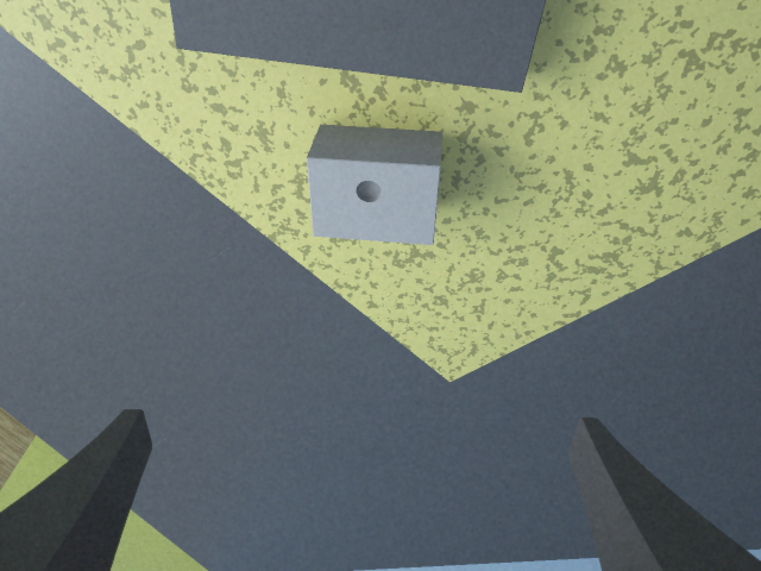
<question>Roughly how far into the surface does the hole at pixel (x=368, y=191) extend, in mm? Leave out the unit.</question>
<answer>5</answer>
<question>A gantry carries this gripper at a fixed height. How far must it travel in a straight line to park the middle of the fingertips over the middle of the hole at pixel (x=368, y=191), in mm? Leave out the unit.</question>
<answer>52</answer>
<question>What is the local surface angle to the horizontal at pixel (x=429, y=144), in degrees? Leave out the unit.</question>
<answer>90</answer>
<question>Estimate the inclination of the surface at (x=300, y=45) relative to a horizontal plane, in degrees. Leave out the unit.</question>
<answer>0</answer>
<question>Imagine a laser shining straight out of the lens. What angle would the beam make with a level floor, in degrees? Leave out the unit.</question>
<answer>48</answer>
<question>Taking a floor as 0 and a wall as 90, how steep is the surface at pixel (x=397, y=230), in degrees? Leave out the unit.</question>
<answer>0</answer>
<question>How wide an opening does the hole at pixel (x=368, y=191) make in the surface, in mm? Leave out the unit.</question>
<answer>13</answer>
